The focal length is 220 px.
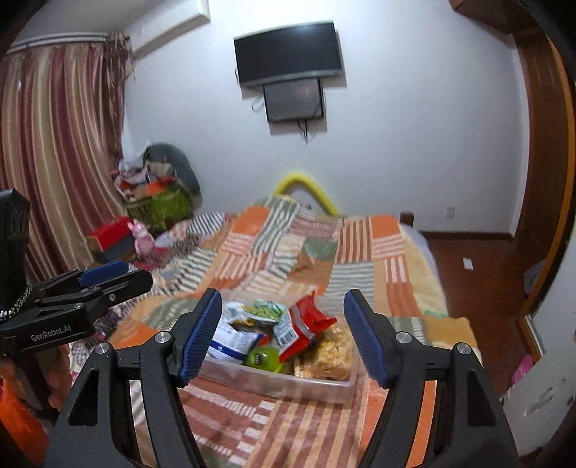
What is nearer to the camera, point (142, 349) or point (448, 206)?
point (142, 349)

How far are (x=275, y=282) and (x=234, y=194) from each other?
1.352 meters

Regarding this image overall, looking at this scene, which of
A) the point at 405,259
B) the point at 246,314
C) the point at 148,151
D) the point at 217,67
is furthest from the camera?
the point at 148,151

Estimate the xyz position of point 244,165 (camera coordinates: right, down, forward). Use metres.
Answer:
(-0.290, -0.572, 1.653)

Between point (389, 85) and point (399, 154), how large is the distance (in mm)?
510

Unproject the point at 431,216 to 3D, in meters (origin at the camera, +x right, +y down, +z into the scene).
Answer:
(1.201, -0.177, 1.488)

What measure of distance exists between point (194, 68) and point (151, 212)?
1234 mm

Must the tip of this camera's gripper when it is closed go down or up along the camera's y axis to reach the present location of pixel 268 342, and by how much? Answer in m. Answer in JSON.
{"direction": "down", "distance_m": 0.111}

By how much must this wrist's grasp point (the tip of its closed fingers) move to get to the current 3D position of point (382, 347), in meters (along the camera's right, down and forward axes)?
(0.035, 0.002, -0.062)

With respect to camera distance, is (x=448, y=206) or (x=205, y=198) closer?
(x=448, y=206)

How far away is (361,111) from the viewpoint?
4.140ft

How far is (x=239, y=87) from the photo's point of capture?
1.346 metres

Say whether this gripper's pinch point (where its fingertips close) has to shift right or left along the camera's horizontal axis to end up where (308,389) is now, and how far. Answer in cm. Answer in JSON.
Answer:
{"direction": "right", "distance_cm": 3.2}

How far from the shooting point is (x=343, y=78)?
46.06 inches

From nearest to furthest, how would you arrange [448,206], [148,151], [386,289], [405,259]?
[386,289] → [405,259] → [448,206] → [148,151]

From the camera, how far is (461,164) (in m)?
1.209

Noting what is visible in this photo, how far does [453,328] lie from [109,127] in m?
2.557

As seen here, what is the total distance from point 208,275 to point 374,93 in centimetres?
147.8

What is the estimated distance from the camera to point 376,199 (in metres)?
1.547

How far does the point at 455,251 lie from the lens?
1.351 metres

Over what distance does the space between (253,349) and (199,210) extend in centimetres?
185.8

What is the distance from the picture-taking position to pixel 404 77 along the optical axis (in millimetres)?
1042

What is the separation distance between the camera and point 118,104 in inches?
55.93

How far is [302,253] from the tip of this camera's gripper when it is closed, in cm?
55.3

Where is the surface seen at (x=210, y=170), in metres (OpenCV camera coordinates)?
(-0.596, -0.574, 1.730)

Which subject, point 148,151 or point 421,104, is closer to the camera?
point 421,104

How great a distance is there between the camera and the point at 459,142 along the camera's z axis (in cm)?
113.5
